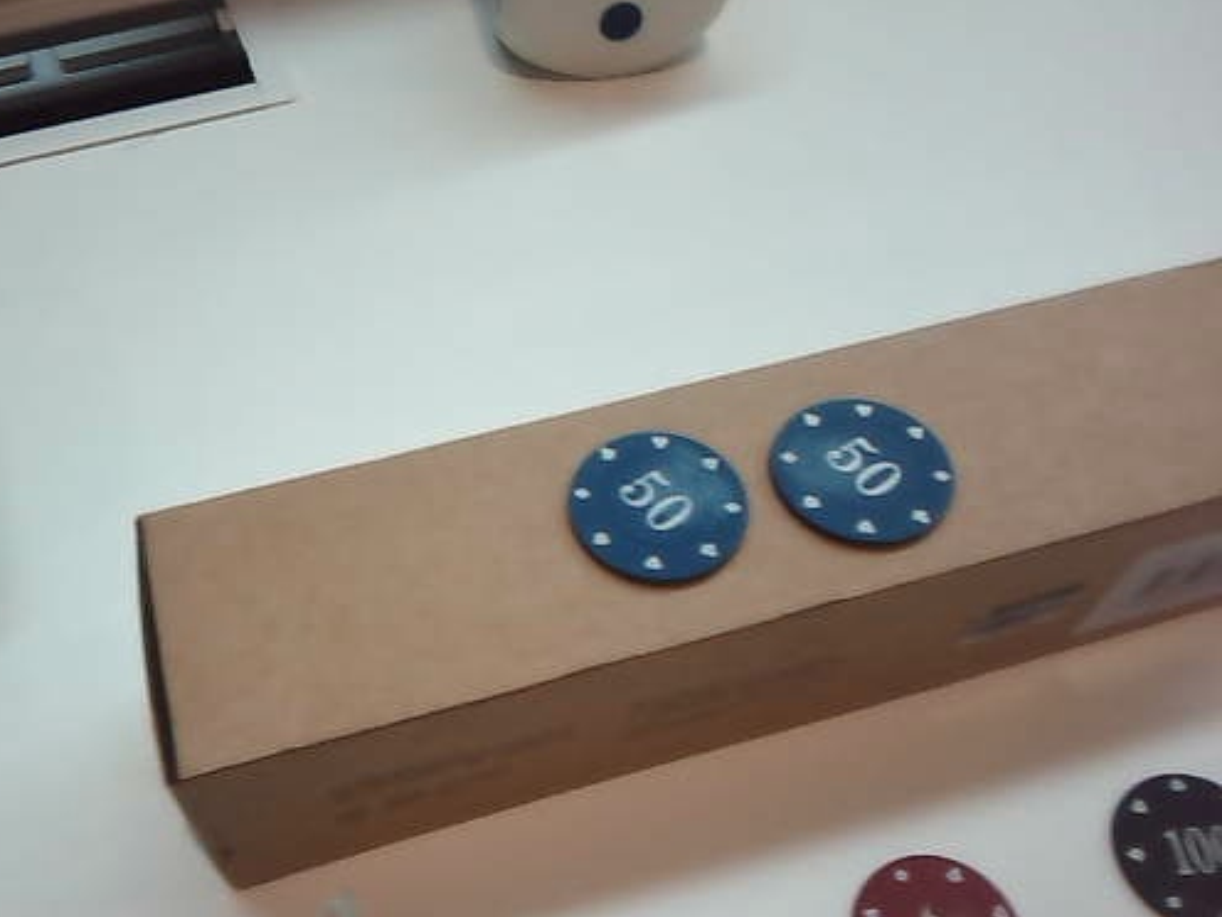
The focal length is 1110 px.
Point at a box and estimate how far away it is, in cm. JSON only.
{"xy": [392, 654], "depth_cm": 22.5}
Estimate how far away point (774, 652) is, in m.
0.244
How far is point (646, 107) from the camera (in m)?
0.418
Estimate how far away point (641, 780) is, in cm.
28.0
